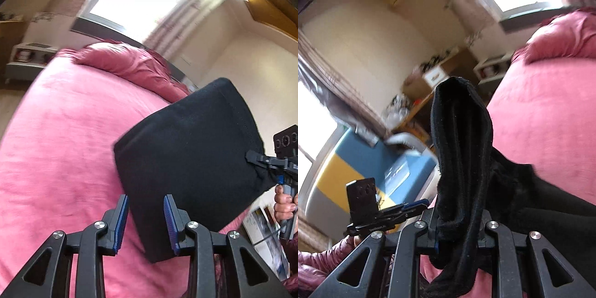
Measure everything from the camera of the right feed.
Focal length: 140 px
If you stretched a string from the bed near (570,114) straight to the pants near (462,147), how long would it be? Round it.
~43 centimeters
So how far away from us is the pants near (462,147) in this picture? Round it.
I'd say 10 centimeters.
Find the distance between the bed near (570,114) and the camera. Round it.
I'd say 30 centimeters.
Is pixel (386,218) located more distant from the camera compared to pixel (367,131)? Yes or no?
no
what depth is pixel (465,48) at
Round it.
About 155 centimeters.
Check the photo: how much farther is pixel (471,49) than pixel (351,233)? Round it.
The gap is 133 centimeters.
